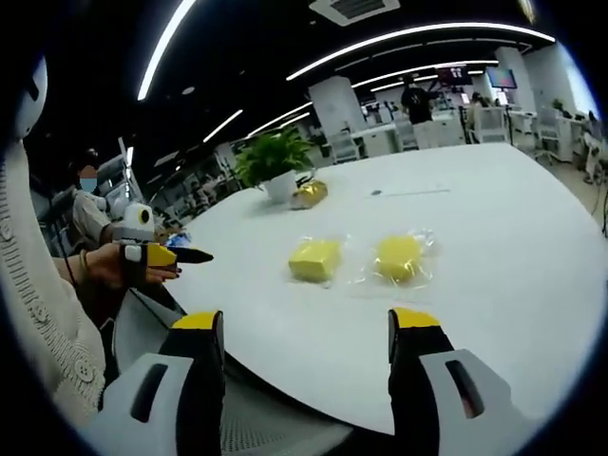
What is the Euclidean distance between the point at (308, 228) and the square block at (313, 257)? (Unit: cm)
22.7cm
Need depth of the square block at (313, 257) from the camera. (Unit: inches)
14.6in
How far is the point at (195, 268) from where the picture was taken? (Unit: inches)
25.7in
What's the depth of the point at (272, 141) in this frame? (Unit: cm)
81.1cm
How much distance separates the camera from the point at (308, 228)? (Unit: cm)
59.3cm
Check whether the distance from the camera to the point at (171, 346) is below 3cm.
no
